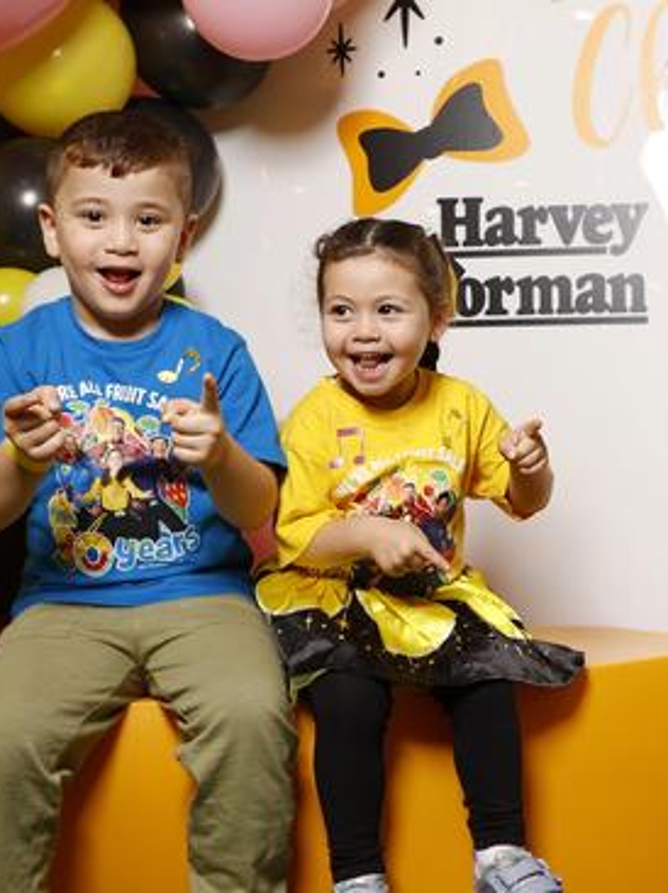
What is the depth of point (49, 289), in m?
2.416
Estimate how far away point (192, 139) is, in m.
2.675
